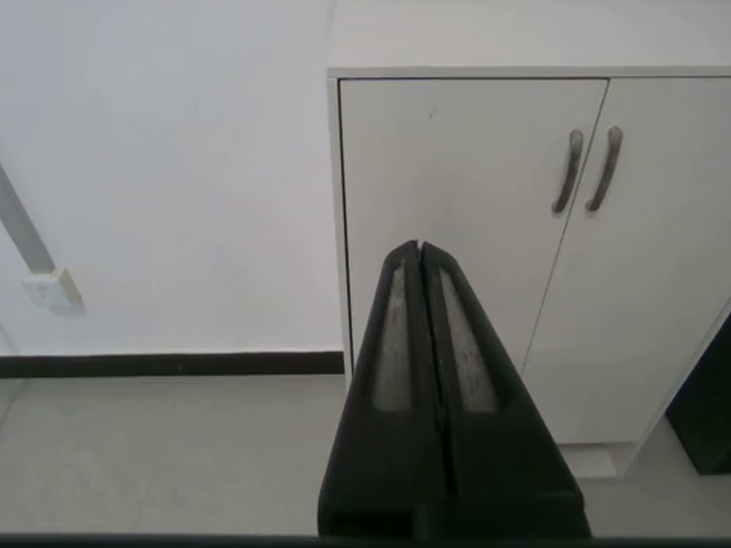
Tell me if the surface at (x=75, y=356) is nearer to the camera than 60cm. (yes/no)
no
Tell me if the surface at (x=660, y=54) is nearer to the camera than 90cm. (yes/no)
yes
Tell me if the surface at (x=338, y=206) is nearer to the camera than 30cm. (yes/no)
no
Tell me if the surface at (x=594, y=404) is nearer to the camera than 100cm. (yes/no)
yes
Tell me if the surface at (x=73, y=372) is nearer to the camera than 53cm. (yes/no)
no
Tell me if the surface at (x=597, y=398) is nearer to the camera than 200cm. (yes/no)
yes
